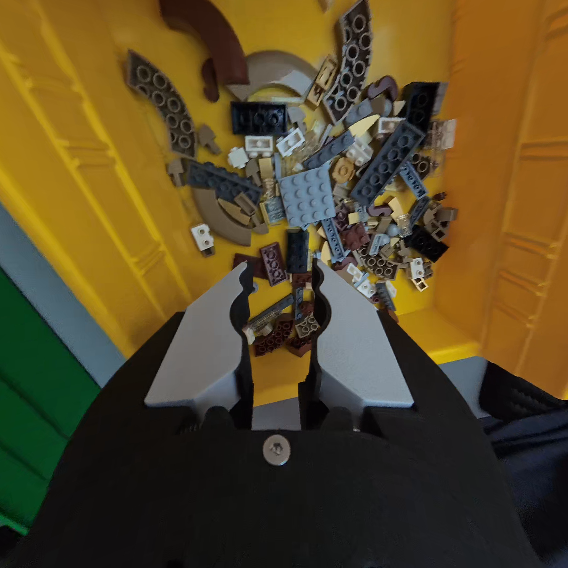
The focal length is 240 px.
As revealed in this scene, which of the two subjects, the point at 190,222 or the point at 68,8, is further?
the point at 190,222

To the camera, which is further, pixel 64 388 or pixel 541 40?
pixel 64 388

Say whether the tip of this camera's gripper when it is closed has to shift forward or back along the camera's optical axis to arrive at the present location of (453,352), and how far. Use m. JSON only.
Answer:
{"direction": "forward", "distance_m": 0.035}

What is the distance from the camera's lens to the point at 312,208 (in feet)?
0.519

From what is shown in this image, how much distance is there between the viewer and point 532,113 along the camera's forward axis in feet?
0.366

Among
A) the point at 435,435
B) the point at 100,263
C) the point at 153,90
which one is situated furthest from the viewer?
the point at 153,90

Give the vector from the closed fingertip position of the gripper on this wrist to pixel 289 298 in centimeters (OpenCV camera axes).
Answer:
(0.5, 2.7, 5.0)

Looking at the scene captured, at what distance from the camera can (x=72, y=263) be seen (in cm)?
8.0

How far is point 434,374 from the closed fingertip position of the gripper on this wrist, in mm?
103

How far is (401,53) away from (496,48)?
45mm

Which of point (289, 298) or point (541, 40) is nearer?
point (541, 40)

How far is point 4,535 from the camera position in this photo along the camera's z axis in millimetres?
309

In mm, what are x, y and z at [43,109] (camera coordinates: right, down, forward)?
(-81, -59, 80)

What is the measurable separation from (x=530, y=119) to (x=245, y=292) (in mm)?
157

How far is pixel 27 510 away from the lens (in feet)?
0.482

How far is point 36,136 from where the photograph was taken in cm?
7.7

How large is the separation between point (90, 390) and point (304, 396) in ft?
0.637

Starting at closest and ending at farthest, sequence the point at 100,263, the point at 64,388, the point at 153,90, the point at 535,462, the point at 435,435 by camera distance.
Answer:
the point at 435,435
the point at 100,263
the point at 153,90
the point at 64,388
the point at 535,462

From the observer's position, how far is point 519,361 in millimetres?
158

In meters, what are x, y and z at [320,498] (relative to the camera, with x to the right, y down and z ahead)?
(0.007, 0.039, 0.043)

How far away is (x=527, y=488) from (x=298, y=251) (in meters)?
0.388

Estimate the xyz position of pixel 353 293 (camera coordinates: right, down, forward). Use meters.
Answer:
(0.030, 0.004, 0.103)

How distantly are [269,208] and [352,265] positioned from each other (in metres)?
0.079

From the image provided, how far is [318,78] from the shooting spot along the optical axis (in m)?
0.133

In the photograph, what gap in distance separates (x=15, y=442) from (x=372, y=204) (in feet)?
0.900

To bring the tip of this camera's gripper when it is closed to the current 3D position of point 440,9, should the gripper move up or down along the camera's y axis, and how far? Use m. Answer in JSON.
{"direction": "up", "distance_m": 0.135}

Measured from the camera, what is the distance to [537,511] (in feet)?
0.852
